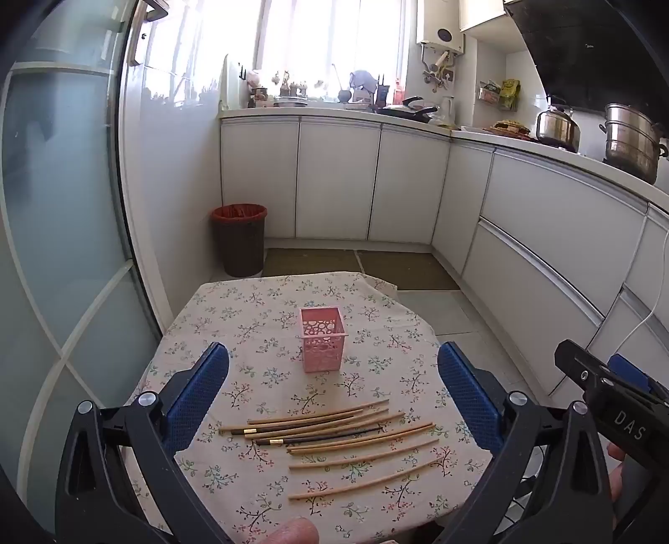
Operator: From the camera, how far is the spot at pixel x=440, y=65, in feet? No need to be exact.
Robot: 4 feet
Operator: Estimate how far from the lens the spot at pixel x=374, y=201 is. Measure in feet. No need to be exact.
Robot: 4 feet
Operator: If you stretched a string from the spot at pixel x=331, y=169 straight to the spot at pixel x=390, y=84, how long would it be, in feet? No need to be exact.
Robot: 3 feet
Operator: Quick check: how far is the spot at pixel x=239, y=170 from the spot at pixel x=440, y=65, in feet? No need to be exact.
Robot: 5 feet
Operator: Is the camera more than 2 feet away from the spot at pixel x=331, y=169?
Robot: yep
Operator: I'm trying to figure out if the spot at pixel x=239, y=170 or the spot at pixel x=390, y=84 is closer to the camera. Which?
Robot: the spot at pixel x=239, y=170
